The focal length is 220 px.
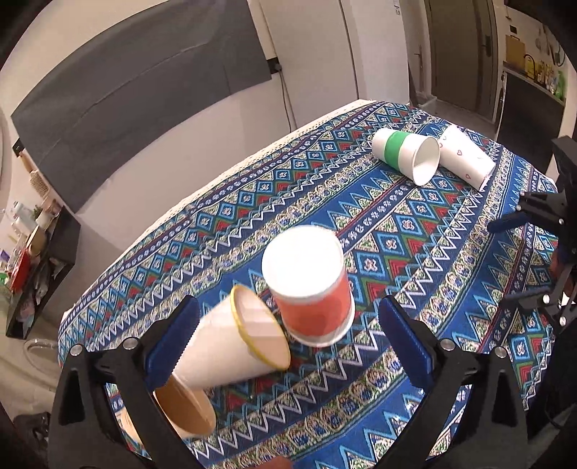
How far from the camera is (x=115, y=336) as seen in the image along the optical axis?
22.6 cm

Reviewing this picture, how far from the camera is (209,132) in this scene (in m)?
0.914

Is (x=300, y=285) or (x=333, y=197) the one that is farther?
(x=333, y=197)

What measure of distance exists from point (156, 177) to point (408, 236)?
99.8 cm

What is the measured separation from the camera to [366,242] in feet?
0.791

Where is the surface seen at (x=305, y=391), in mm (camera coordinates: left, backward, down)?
(-14, -158, 133)

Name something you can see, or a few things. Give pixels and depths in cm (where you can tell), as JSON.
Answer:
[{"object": "brown cup", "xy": [188, 408]}, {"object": "orange paper cup", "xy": [312, 289], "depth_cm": 12.5}, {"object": "patterned tablecloth", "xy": [415, 253], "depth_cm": 21.7}]

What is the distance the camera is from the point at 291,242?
0.149 meters

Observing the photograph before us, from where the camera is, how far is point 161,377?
6.2cm

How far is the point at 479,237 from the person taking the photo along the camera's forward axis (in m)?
0.202

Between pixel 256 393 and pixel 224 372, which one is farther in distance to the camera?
pixel 256 393

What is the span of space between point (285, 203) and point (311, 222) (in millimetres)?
52

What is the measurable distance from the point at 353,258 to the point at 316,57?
96.1cm

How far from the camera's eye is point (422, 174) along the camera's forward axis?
11.18 inches

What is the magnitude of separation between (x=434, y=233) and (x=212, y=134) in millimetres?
1006

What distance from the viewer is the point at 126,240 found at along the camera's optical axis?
0.875 meters

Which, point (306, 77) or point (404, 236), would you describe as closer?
point (404, 236)

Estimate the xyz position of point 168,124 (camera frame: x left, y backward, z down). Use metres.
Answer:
(0.515, -0.760, -0.481)
